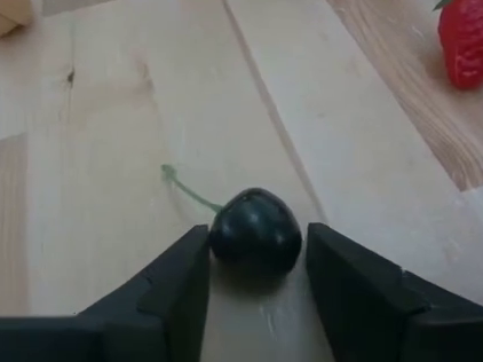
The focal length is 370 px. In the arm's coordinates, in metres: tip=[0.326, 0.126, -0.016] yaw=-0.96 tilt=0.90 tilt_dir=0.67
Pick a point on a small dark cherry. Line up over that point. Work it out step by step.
Small dark cherry: at (254, 229)
Going straight down, the gripper lands at: (259, 237)
Error right in the picture ≈ -0.001 m
Error up in the picture ≈ -0.003 m
Picture right, in the arm's axes = (cos(yaw), sin(yaw)) = (cos(-0.96), sin(-0.96)) = (0.574, -0.819)
Picture up, in the arm's axes = (-sin(yaw), cos(yaw)) = (0.819, 0.574)
Move = error right × picture right + error up × picture up = -0.001 × (0.574, -0.819) + (-0.003) × (0.819, 0.574) = (-0.003, -0.001) m
New position = tip + move = (0.326, 0.126) + (-0.003, -0.001) = (0.323, 0.125) m
Length of the move = √((-0.003)² + (-0.001)²) = 0.003 m
Lined up to begin with (within 0.02 m)? 0.003 < 0.02, so yes
